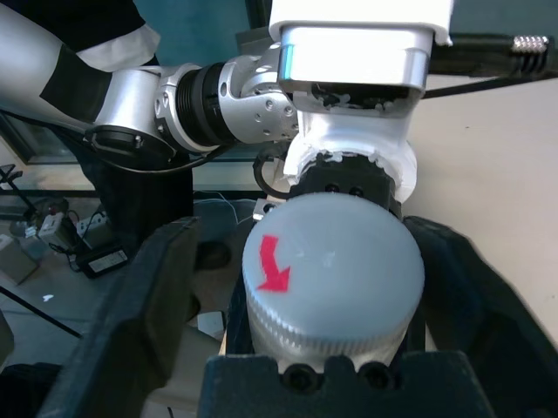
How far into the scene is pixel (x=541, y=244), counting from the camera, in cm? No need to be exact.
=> 30
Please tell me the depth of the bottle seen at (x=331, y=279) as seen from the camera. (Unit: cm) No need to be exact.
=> 9
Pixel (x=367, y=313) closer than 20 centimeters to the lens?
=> Yep
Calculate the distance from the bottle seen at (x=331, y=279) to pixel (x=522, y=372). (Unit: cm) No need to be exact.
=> 4
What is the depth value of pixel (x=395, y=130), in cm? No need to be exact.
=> 19
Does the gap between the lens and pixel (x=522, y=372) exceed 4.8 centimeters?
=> Yep
